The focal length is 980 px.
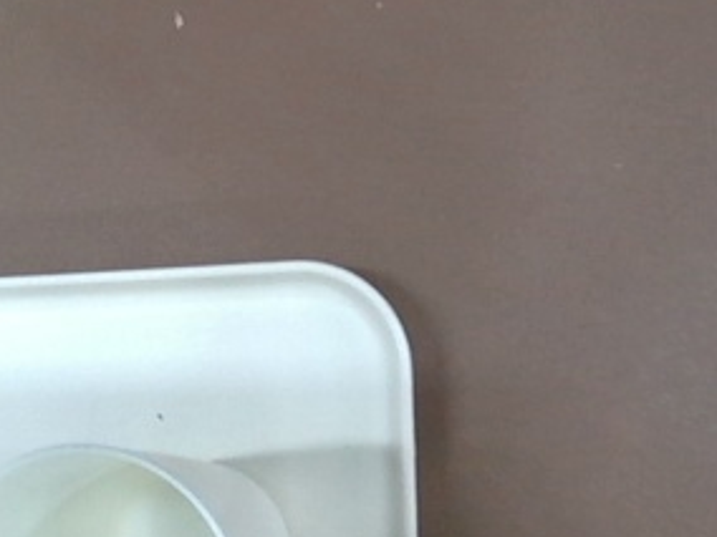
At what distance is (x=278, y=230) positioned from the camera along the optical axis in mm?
306

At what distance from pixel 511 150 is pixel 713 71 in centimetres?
6.3

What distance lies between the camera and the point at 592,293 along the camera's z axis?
0.287 metres

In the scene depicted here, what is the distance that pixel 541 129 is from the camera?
0.295m

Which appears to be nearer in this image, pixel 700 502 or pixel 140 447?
pixel 700 502

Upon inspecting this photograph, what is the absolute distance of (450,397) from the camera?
29.1 centimetres

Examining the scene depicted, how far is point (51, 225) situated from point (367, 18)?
0.396 feet

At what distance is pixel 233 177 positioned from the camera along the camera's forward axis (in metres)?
0.311

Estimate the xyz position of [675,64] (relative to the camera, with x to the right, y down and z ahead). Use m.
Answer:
(0.094, -0.060, 0.290)

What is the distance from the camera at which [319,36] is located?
12.25 inches

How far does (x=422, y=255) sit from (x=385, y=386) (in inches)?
1.63

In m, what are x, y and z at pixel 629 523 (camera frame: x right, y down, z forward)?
(0.079, 0.074, 0.277)

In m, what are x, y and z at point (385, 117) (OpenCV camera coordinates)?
(0.008, -0.046, 0.304)

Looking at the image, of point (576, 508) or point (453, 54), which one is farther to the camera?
point (453, 54)

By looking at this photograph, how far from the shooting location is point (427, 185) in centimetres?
29.9

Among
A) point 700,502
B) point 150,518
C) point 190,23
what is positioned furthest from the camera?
point 190,23

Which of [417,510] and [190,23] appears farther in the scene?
[190,23]

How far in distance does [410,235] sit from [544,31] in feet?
0.242

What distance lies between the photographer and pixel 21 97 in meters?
0.327

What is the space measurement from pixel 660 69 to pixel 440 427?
12.5cm

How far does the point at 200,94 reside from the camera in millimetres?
316

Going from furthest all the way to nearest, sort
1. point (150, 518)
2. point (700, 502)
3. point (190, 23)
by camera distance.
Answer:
1. point (190, 23)
2. point (150, 518)
3. point (700, 502)

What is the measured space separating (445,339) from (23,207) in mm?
144
